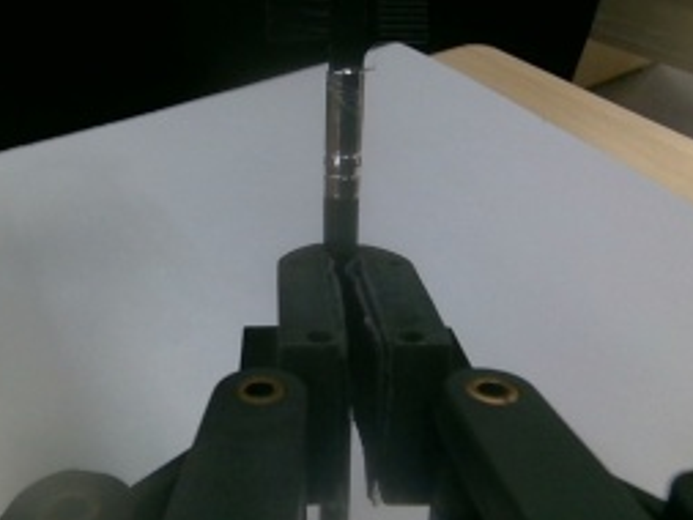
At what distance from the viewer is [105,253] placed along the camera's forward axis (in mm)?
354

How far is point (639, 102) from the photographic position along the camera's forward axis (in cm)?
179.7

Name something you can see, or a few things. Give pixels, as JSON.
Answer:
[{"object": "silvery ferrule", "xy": [343, 138]}]

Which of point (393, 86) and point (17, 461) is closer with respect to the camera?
point (17, 461)

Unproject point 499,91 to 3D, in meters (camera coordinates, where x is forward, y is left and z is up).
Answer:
(0.545, -0.135, 0.150)

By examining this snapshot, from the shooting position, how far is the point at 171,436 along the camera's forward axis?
0.258 meters

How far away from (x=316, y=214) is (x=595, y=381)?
0.605 ft

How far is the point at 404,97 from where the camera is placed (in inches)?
19.57

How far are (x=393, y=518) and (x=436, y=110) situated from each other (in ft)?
1.094

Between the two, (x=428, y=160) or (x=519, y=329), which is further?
(x=428, y=160)

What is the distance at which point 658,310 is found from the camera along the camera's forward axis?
31.2 centimetres

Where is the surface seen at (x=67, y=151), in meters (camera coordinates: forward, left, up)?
(0.449, 0.220, 0.086)

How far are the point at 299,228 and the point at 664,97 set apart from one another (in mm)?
1751

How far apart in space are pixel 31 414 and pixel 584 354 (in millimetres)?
262

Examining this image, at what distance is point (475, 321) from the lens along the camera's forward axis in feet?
1.011

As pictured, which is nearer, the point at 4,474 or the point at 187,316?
the point at 4,474

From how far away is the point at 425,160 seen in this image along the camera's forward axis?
1.392ft

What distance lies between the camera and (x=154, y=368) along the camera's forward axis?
287mm
